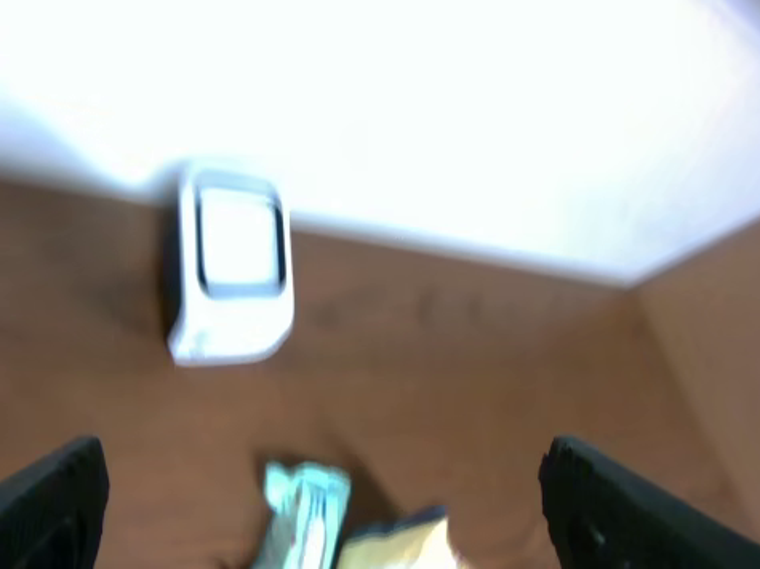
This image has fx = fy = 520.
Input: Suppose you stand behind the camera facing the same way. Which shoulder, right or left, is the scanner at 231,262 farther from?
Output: Right.
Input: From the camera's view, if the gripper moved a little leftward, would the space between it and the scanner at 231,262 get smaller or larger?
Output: Smaller.
